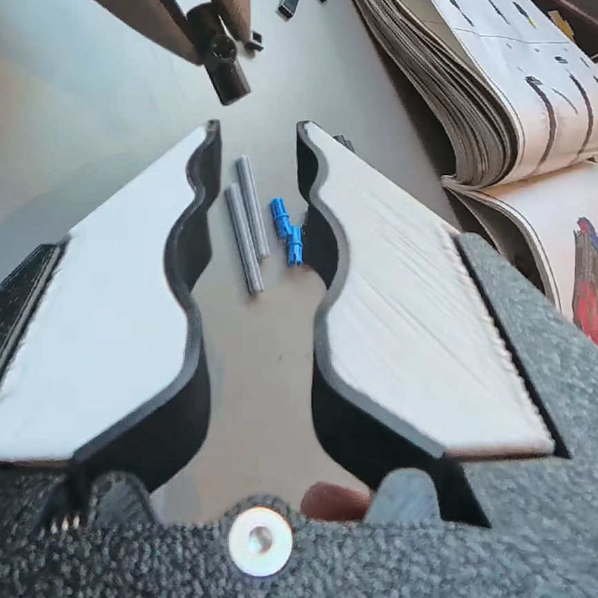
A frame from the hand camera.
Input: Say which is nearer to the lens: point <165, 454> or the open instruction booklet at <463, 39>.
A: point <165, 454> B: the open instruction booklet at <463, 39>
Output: A
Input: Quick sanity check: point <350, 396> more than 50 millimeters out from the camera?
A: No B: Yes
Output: B
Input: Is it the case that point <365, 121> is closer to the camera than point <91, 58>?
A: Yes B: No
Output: B
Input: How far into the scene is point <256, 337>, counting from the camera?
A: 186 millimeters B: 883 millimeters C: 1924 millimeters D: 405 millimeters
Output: A
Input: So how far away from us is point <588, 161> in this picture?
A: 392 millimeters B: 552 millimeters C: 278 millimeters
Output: A
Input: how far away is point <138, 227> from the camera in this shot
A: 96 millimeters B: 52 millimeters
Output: A
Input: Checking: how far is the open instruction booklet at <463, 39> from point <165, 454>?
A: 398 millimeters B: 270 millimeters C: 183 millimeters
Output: B
